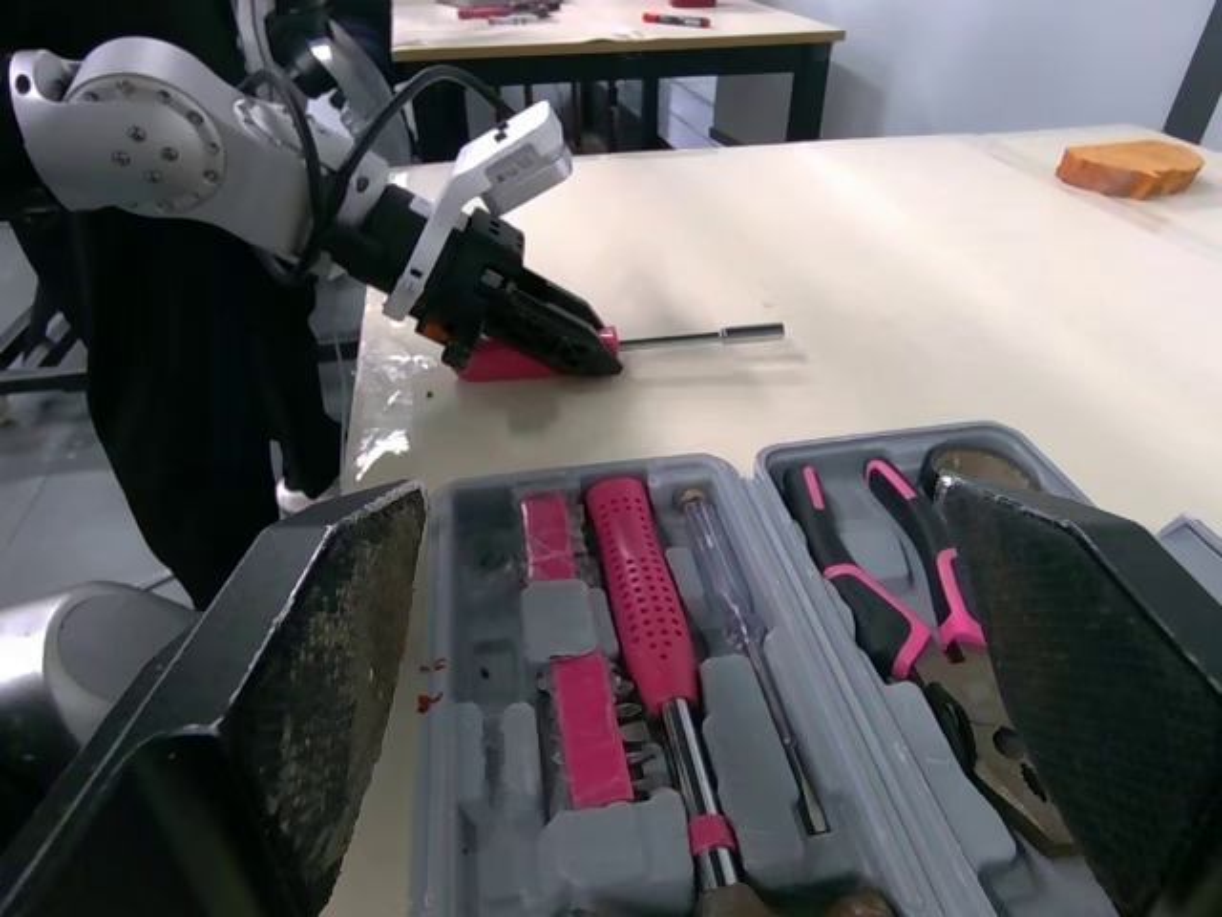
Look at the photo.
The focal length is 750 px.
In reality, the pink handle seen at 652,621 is two centimetres wide.
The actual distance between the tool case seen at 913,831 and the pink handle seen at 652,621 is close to nine centimetres.
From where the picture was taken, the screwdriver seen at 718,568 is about twenty-six centimetres away.
